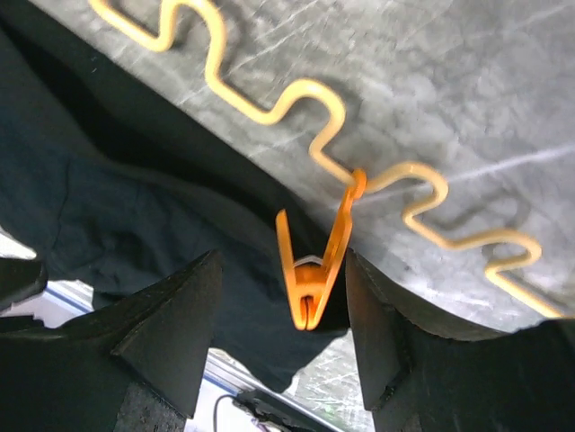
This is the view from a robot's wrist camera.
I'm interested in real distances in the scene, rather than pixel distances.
1. How far off is point (157, 202) from point (334, 103)? No need to be exact. Reply in plain English.
It comes to 122 millimeters.
2. How far off is point (23, 76) from point (260, 313)? No need to be exact. Reply in plain English.
It comes to 188 millimeters.
3. How far off is point (173, 265) from point (352, 412)? No need to be exact. Reply in plain English.
It comes to 247 millimeters.
4. Are the camera and point (260, 313) more than 500 millimeters apart?
no
5. Is point (23, 76) nearer the camera than point (334, 103), or is it the reverse? Reply in plain English.
Closer: point (334, 103)
